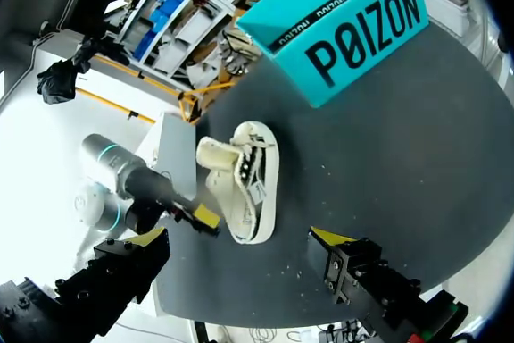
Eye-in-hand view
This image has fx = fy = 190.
Query: Looking at the picture, would you say the shoe at (255, 181) is left or right of the shoebox at (345, 29)?
Result: left
Query: I'm curious, is the shoe at (255, 181) wider than 10 inches? Write 1 for yes and 0 for no.
Result: 0
Query: Is the shoe at (255, 181) closer to the camera than the shoebox at (345, 29)? Answer closer if so, farther if not.
Result: farther
